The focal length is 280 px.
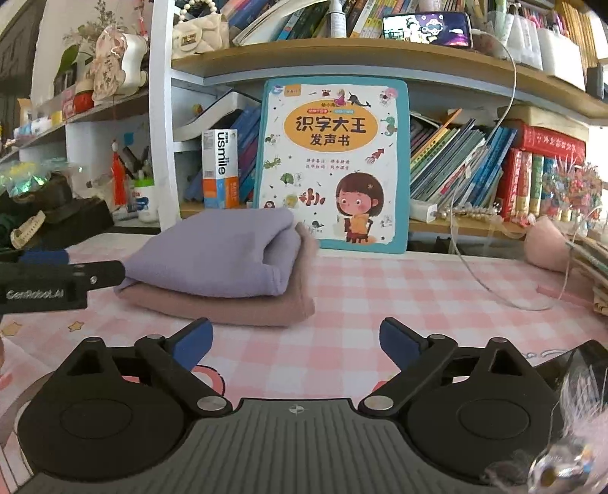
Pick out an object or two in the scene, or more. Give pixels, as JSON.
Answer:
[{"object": "pink plush", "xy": [547, 243]}]

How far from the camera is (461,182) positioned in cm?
43.2

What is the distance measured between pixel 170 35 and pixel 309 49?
259 mm

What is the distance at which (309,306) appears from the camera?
9.43 inches

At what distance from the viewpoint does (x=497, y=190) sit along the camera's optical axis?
0.426 metres

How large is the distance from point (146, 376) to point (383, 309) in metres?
0.233

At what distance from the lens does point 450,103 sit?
0.470m

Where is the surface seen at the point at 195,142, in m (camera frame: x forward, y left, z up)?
(0.525, 0.203, 0.229)

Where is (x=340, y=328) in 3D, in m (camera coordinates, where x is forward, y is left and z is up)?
(0.241, -0.039, -0.065)

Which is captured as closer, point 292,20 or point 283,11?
point 283,11

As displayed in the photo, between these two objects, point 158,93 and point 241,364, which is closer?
point 241,364

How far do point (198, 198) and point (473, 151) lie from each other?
53.7cm

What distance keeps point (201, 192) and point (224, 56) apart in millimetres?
275

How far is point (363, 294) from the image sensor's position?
0.967ft

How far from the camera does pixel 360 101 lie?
1.285 ft

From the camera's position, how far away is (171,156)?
17.68 inches

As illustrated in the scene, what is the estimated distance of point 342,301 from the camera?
28.4 cm

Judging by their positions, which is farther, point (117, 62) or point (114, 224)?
point (114, 224)
